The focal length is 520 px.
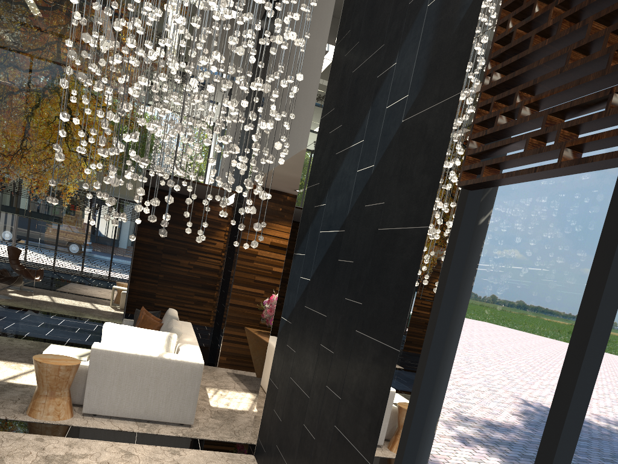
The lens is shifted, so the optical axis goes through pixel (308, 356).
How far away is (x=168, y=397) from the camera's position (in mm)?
5008

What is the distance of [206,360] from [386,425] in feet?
21.1

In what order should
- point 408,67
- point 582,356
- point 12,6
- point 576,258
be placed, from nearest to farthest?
1. point 582,356
2. point 576,258
3. point 408,67
4. point 12,6

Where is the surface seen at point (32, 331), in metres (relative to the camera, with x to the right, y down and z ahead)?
(-4.21, -0.39, 7.92)

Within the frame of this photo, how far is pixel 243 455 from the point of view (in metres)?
4.70

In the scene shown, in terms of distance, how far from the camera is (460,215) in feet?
6.30

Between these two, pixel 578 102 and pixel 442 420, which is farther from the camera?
pixel 442 420

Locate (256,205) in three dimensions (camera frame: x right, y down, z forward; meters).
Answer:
(-0.78, -2.25, 7.70)

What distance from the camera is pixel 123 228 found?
28.1 ft

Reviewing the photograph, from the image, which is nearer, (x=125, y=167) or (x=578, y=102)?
(x=578, y=102)

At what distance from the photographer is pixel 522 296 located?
1.61 meters

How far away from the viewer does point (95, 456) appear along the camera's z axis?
160 inches

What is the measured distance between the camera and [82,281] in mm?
8571

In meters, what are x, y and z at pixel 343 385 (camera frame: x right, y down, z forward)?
(0.20, 0.16, 2.93)

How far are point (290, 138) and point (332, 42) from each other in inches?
45.4

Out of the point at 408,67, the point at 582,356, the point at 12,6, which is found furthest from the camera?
the point at 12,6

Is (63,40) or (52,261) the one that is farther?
(52,261)

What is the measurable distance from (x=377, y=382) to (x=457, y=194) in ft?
3.05

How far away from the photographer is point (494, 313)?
1.73 m

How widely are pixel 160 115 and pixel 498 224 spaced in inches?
86.6

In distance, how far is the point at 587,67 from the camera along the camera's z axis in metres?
1.38

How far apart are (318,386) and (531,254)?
192cm

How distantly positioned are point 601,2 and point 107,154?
2.30 meters
